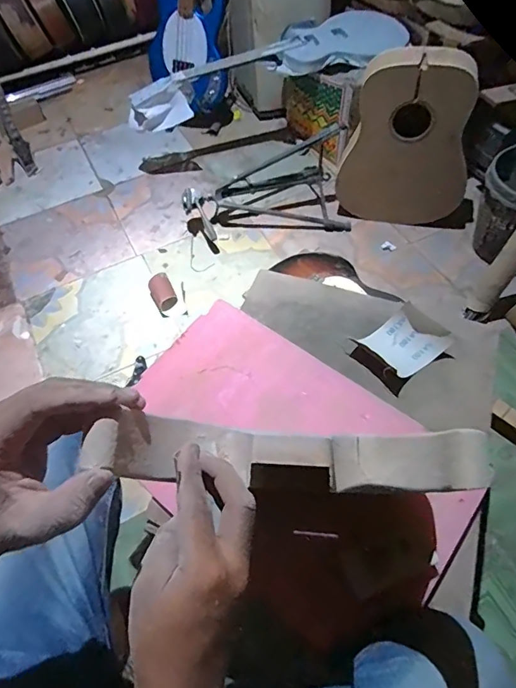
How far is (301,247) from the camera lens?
142.9 centimetres

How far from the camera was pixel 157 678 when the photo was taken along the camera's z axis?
269 mm

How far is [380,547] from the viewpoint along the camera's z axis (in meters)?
0.585

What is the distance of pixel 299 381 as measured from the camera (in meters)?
0.724

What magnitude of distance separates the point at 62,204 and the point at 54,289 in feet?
1.317

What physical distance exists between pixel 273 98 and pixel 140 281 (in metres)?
0.975

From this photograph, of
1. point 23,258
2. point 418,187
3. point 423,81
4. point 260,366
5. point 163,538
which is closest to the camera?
point 163,538

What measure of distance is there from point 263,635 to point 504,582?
0.633 metres

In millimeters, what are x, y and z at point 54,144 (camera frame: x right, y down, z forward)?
(-835, -817, 1802)

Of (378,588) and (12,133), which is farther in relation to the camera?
(12,133)

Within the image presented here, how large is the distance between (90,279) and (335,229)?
31.83 inches

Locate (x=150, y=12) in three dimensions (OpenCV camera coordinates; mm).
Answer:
(-491, -1510, 2005)

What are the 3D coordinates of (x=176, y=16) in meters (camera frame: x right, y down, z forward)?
(-0.290, -1.165, 1.564)

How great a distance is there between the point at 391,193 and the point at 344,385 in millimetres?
910

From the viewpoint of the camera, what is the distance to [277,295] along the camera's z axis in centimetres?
83.3

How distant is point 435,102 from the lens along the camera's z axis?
3.721 feet

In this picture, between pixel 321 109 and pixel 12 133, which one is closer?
pixel 321 109

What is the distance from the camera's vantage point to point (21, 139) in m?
1.719

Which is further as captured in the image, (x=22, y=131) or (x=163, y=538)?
(x=22, y=131)

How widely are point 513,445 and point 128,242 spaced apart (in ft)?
4.134

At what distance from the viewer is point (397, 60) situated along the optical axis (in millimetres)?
1104

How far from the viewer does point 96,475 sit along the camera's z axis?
0.254 m

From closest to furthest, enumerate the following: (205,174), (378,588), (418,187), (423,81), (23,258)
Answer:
(378,588), (423,81), (418,187), (23,258), (205,174)
